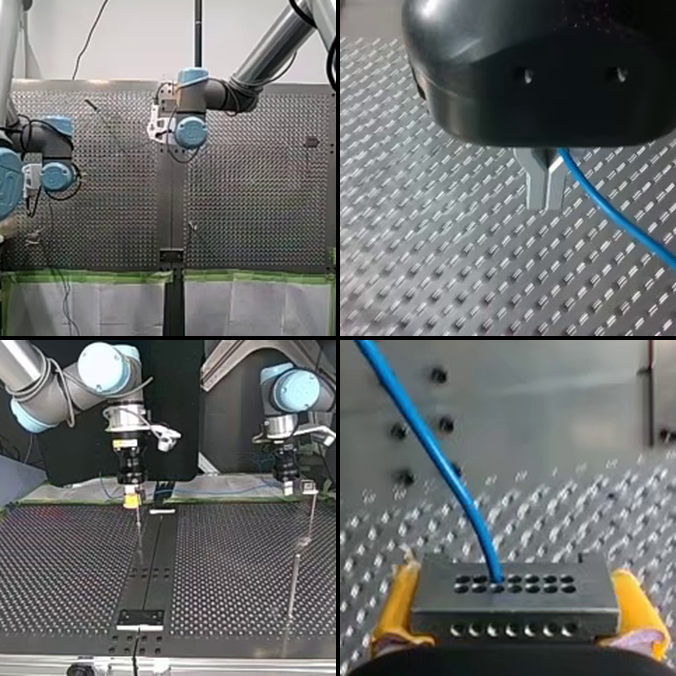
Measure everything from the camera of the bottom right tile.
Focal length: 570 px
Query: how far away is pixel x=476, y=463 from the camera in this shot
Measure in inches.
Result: 14.4 inches
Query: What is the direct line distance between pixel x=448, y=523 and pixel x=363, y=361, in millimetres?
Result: 116 millimetres
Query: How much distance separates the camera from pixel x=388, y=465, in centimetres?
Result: 36.1 centimetres
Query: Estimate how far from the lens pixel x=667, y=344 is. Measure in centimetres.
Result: 34.5 centimetres
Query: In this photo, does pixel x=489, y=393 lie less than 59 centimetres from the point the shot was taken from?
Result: yes
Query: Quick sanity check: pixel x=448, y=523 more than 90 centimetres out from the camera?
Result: no
